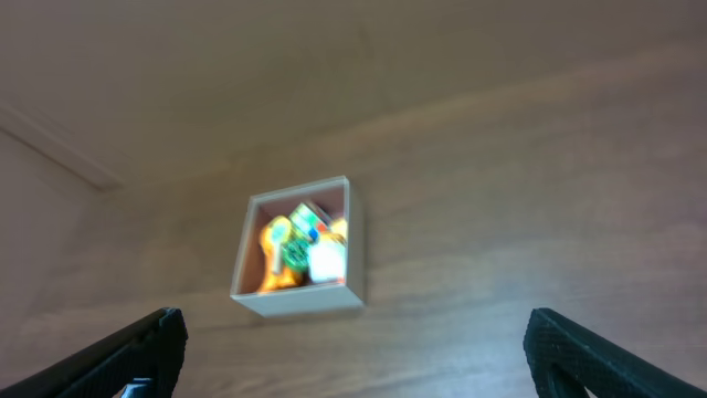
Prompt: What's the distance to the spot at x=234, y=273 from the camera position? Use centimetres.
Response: 70.3 cm.

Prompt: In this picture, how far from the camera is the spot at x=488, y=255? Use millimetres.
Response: 540 mm.

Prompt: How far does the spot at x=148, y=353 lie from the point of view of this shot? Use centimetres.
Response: 8.0 cm.

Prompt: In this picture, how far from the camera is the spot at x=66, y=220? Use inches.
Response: 39.4 in.

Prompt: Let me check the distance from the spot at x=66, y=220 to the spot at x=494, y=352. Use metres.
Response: 1.132 m.

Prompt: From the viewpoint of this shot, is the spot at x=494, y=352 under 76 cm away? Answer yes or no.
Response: Yes.

